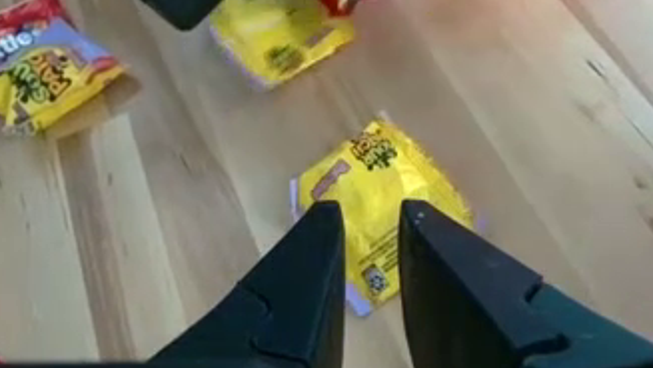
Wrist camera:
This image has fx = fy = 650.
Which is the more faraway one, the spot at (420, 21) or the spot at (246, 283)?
Between the spot at (420, 21) and the spot at (246, 283), the one lying at greater depth is the spot at (420, 21).

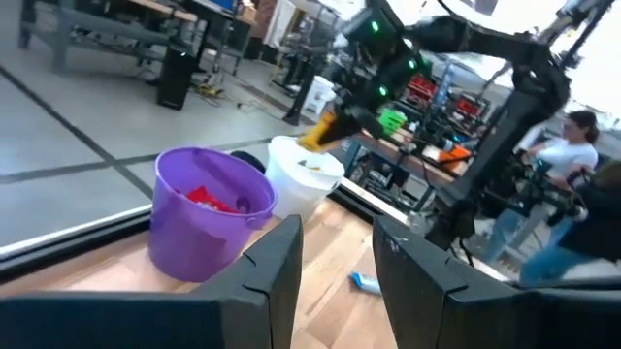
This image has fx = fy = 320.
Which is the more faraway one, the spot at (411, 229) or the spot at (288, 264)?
Between the spot at (411, 229) and the spot at (288, 264), the one lying at greater depth is the spot at (411, 229).

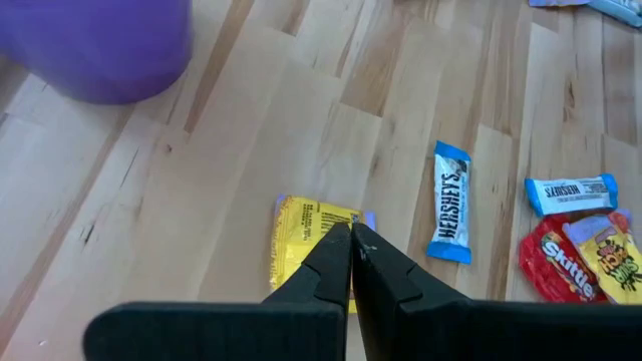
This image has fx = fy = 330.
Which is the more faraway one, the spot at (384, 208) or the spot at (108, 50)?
Between the spot at (384, 208) and the spot at (108, 50), the one lying at greater depth is the spot at (384, 208).

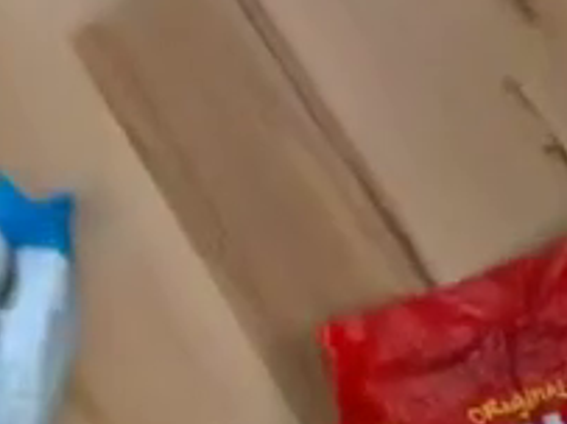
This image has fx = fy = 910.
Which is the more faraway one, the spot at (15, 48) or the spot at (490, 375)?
Between the spot at (15, 48) and the spot at (490, 375), the one lying at greater depth is the spot at (15, 48).

